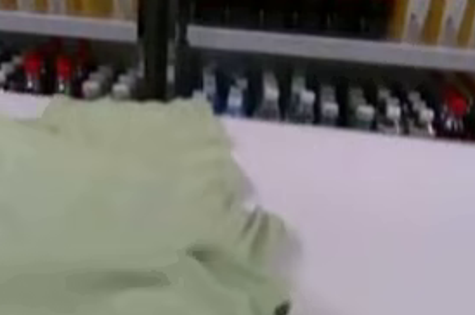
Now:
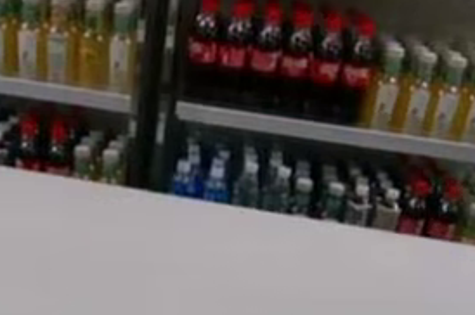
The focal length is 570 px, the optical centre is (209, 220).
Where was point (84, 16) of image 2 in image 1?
out of view
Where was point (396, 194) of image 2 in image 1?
[430, 115]
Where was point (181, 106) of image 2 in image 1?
[191, 31]
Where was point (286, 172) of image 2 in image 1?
[310, 97]
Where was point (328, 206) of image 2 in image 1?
hidden
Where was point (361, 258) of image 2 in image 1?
[394, 170]
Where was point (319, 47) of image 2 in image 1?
out of view
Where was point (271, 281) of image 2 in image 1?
[288, 198]
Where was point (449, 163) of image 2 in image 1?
out of view
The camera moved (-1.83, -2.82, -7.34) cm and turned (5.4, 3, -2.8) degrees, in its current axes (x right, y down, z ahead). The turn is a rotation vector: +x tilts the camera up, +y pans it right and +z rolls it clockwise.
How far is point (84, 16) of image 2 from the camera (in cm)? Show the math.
In image 1: out of view, so can't triangulate
Depth by eye ~ 134.7 cm
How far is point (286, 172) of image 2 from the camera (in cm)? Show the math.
In image 1: (310, 97)
Lens distortion: small
With the camera's turn undone = (310, 97) rotated by (-5.4, -3, 2.8) degrees = (283, 157)
Disparity in y = 157 - 172 = -15 px
Pixels from centre = 157 - 220 = -63 px
Depth = (focal length * move down - pixels from centre * move ahead) / disparity = (570 * (-2.82) - (-63) * (-7.34)) / (-15) = (-1607.4 - 462.42) / (-15) = -2069.82 / (-15) = 138.0 cm
